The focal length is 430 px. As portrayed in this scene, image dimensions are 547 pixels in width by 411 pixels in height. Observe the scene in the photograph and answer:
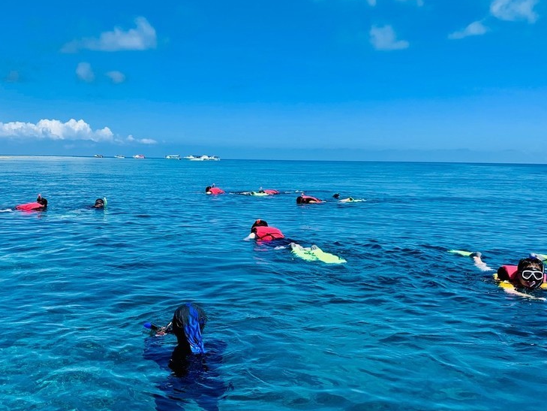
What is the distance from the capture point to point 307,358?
9706mm

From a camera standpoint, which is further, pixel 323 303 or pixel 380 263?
pixel 380 263

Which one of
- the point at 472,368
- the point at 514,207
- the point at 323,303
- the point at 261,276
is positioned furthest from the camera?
the point at 514,207

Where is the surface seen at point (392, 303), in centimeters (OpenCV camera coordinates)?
(368, 307, 1334)

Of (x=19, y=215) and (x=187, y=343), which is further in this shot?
(x=19, y=215)

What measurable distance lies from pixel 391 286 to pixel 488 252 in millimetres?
9053

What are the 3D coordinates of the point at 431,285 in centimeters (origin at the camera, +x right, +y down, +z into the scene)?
(562, 287, 1544)

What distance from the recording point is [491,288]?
15.1m

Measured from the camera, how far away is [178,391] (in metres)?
8.05

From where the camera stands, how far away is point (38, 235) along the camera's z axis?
75.9 ft

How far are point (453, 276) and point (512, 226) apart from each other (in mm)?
17712

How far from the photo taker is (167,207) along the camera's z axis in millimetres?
39873

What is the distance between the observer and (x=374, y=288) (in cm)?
1491

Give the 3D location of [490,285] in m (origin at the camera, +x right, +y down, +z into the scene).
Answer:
(7.63, 2.87, 15.37)

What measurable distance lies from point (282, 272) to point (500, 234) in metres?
17.4

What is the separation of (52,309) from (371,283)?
34.6 ft

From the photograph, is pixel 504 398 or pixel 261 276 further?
pixel 261 276

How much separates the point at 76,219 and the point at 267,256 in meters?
17.1

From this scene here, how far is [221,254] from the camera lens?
2047 centimetres

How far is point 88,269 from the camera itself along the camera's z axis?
1675 centimetres

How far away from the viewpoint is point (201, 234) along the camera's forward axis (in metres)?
25.7

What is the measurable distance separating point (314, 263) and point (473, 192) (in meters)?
53.9

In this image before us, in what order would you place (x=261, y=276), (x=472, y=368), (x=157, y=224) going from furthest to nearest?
(x=157, y=224), (x=261, y=276), (x=472, y=368)
